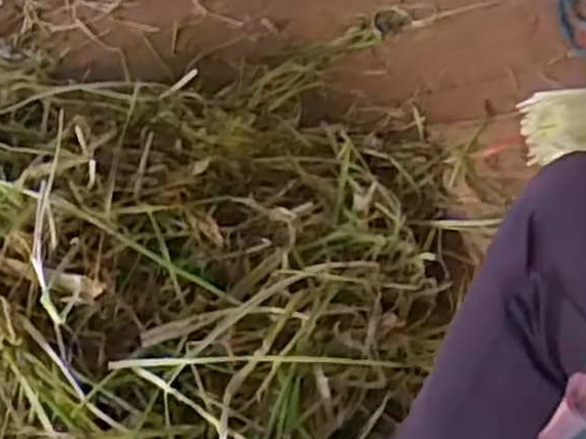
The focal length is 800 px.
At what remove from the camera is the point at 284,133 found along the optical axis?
3.673 feet

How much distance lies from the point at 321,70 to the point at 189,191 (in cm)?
43.8

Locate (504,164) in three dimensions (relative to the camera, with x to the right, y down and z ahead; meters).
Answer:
(0.280, -0.073, 1.062)

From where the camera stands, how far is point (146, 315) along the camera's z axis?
0.824 meters

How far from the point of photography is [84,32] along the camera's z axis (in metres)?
1.363

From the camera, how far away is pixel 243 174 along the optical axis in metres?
0.968

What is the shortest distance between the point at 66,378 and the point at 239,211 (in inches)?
11.21

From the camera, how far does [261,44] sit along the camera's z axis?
1.326m

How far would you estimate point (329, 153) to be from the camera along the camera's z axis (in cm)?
108.8

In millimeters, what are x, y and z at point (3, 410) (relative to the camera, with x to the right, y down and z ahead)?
(-260, 172, 716)

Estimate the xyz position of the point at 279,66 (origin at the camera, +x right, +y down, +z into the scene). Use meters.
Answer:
(-0.021, -0.245, 1.265)

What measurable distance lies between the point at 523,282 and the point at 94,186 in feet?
1.569

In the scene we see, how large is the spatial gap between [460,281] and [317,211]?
0.189 meters

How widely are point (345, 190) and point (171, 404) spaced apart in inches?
14.72

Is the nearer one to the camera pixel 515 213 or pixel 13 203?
pixel 515 213

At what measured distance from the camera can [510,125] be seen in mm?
1121

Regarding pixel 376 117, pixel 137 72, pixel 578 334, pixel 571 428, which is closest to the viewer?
pixel 571 428

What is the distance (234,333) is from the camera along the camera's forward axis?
828 mm

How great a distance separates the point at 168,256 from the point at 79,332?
134mm

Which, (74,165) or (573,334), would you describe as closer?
(573,334)

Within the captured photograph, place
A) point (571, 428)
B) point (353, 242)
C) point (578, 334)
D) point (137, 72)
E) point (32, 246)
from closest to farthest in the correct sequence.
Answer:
point (571, 428) < point (578, 334) < point (32, 246) < point (353, 242) < point (137, 72)

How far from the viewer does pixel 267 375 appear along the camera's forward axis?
2.598ft

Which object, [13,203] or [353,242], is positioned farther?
[353,242]
